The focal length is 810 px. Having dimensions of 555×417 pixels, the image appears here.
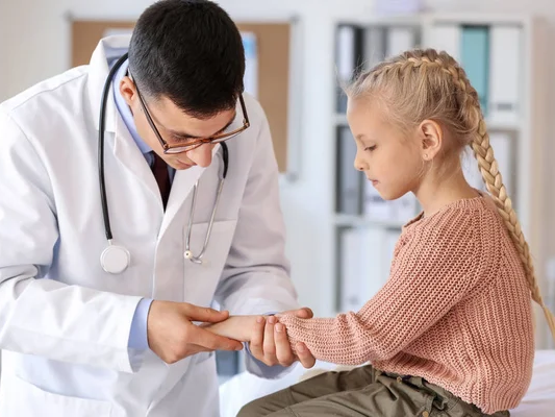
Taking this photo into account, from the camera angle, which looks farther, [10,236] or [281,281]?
[281,281]

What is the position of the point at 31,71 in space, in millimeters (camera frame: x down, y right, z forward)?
(-640, -1149, 3749)

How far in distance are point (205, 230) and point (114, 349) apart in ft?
1.03

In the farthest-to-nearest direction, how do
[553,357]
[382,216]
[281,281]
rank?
[382,216], [553,357], [281,281]

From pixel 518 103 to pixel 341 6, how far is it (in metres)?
0.91

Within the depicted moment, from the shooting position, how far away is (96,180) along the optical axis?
1.46 meters

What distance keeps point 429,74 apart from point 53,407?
0.89 metres

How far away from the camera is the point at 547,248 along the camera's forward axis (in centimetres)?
371

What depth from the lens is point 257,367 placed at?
5.31 feet

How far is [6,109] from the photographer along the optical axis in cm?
142

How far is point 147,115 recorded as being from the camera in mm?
1356

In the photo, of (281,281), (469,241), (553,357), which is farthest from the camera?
(553,357)

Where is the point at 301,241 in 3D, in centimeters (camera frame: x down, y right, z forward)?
(15, 11, 380)

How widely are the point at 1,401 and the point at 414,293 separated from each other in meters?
0.82

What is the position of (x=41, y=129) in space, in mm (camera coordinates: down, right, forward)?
(-140, -420, 1424)

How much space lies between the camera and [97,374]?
4.84 ft

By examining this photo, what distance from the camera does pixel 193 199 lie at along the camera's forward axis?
5.00 ft

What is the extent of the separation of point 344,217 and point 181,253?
78.6 inches

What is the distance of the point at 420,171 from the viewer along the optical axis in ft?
4.65

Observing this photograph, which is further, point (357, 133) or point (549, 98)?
point (549, 98)

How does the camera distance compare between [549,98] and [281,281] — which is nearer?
[281,281]

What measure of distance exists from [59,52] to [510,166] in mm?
2099

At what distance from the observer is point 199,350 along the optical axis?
1.41 m
